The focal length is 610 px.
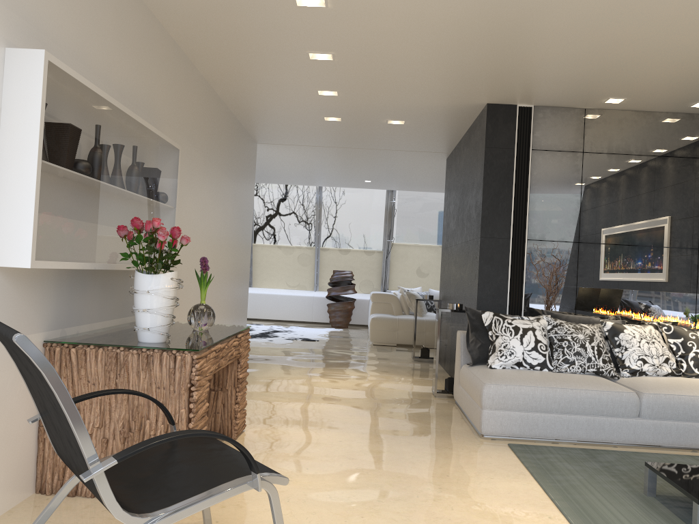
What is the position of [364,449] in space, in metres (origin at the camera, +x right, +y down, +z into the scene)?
(0.10, 1.25, 4.03)

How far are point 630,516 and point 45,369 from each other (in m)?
2.85

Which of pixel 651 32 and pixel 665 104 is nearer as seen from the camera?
pixel 651 32

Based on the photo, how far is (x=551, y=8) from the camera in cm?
380

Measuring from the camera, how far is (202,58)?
507 cm

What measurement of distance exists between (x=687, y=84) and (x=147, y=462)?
5.06 metres

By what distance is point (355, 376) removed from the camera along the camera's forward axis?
6881mm

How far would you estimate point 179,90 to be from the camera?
488cm

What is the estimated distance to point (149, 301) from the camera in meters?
3.08

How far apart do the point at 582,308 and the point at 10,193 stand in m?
4.99

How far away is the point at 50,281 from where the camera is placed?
3022 mm

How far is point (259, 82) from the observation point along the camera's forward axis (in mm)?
5654

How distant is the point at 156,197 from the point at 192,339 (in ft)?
3.75

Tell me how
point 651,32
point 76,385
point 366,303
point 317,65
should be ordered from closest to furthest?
point 76,385 → point 651,32 → point 317,65 → point 366,303

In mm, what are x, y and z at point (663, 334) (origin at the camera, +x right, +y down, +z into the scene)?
(2846, 658, 5481)

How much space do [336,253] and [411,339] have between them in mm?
4218

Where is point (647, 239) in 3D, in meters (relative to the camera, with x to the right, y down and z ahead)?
(2.87, -0.21, 5.84)

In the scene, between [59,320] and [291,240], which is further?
[291,240]

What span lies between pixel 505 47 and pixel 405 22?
85 centimetres

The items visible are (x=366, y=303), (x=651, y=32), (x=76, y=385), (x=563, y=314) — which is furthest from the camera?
(x=366, y=303)

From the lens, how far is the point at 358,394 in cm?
590

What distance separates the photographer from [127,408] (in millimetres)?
2968

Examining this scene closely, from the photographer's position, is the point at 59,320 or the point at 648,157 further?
the point at 648,157
